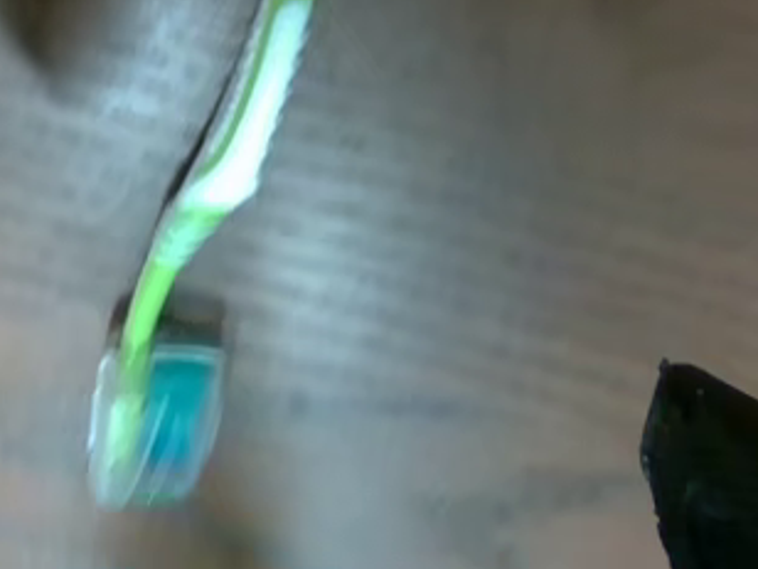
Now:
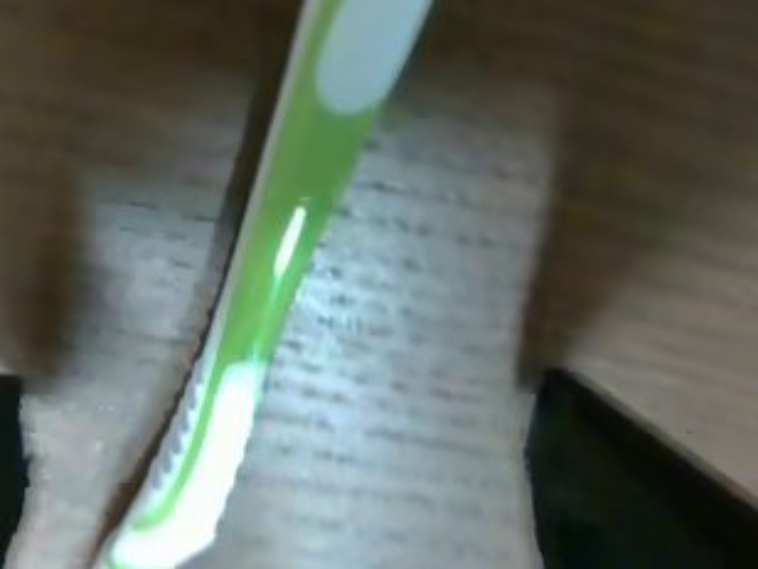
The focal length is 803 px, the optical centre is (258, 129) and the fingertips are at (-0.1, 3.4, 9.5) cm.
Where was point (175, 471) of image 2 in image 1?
[230, 116]
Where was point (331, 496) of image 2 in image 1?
[349, 176]
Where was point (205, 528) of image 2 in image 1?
[253, 171]
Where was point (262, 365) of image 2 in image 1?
[307, 6]
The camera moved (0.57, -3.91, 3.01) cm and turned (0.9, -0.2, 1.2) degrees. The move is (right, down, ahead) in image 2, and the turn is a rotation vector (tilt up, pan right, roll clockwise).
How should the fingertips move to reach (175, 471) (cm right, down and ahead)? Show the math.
Same point in image 1: (230, 116)
Lens distortion: small
Without the rotation = (230, 116) rotated by (-0.9, 0.2, -1.2) degrees = (233, 129)
Shift in y = 129 - 471 = -342 px
Pixels from centre = 129 - 129 = 0 px
Depth = (focal length · move down - pixels from centre · move ahead) / shift = (803 · (-3.91) - 0 · 3.01) / (-342) = (-3139.73 - 0) / (-342) = -3139.73 / (-342) = 9.2 cm
Right of the camera = (x - centre x) · depth / focal length = (175 - 258) · 9.2 / 803 = -1.0 cm
Down from the camera = (y - centre y) · depth / focal length = (471 - 129) · 9.2 / 803 = 3.9 cm
Offset = (right, down, depth) - fingertips = (-1.0, 3.9, 9.2) - (-0.1, 3.4, 9.5) = (-0.9, 0.5, -0.3) cm
Between the fingers? yes
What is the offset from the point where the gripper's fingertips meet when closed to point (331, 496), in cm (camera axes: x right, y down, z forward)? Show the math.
Same point in image 1: (349, 176)
Lens distortion: small
Without the rotation = (349, 176) rotated by (-0.9, 0.2, -1.2) degrees = (353, 187)
Shift in y = 187 - 496 = -309 px
Pixels from centre = 187 - 129 = 58 px
Depth = (focal length · move down - pixels from centre · move ahead) / shift = (803 · (-3.91) - 58 · 3.01) / (-309) = (-3139.73 - 174.58) / (-309) = -3314.31 / (-309) = 10.7 cm
Right of the camera = (x - centre x) · depth / focal length = (331 - 258) · 10.7 / 803 = 1.0 cm
Down from the camera = (y - centre y) · depth / focal length = (496 - 129) · 10.7 / 803 = 4.9 cm
Offset = (right, down, depth) - fingertips = (1.0, 4.9, 10.7) - (-0.1, 3.4, 9.5) = (1.1, 1.5, 1.2) cm
Between the fingers? no
